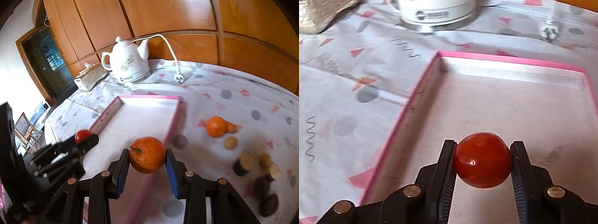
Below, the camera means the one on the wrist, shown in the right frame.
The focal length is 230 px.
Looking at the small red tomato located at [482, 159], how wide is it?
Approx. 2.7 cm.
I'd like the distance from the camera to the tissue box located at [321, 1].
Approx. 37.9 cm.
Which is the more faraway one, the small red tomato located at [482, 159] or the pink-rimmed tray located at [509, 61]?
The pink-rimmed tray.
Report the point-to-point distance between the tissue box located at [321, 1] and the small red tomato located at [482, 159].
Approx. 48.5 cm.
